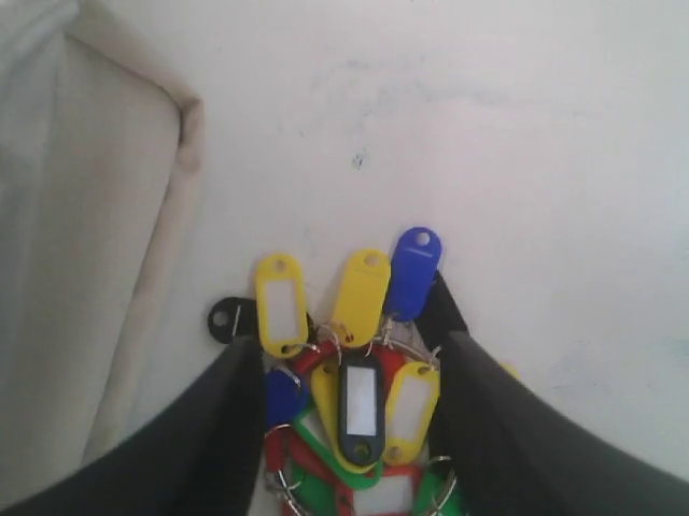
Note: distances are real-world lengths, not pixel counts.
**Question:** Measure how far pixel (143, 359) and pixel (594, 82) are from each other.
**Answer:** 275 mm

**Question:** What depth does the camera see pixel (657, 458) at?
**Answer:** 261 mm

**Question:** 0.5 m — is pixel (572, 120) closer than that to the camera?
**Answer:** yes

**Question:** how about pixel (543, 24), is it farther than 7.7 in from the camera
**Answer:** yes

